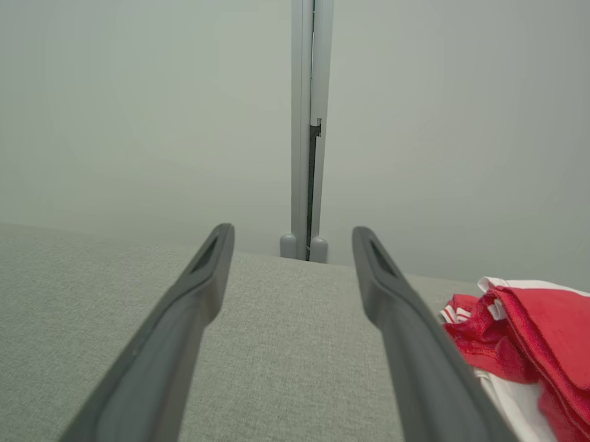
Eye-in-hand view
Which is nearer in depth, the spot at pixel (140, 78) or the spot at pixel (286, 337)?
the spot at pixel (286, 337)

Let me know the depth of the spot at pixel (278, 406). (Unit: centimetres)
21.5cm

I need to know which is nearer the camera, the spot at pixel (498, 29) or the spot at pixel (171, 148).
the spot at pixel (498, 29)

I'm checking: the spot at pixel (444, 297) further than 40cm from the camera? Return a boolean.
false

